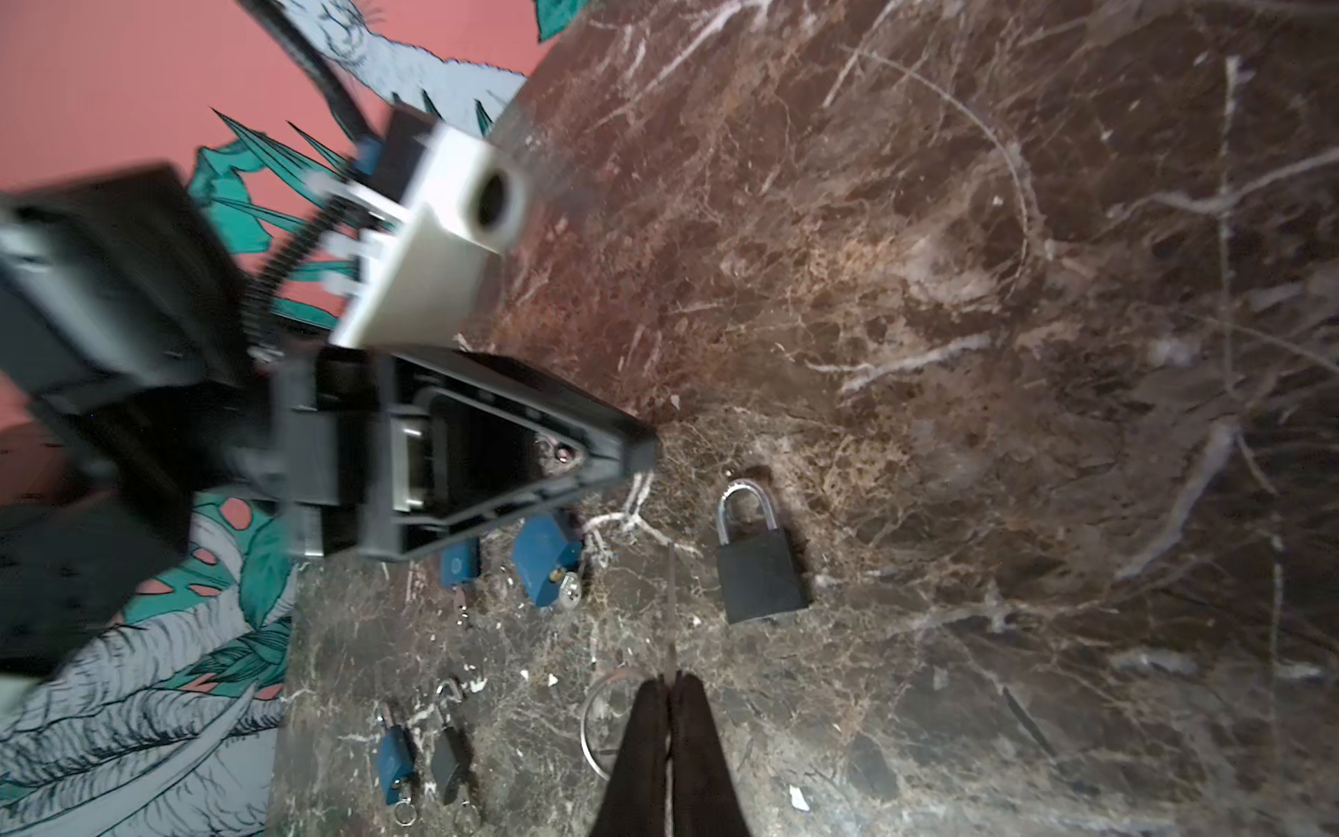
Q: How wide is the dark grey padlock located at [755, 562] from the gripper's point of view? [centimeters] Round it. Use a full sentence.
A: The real-world width of the dark grey padlock located at [755, 562] is close to 3 cm.
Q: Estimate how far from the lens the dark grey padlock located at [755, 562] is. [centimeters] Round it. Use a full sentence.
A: The distance from the camera to the dark grey padlock located at [755, 562] is 18 cm.
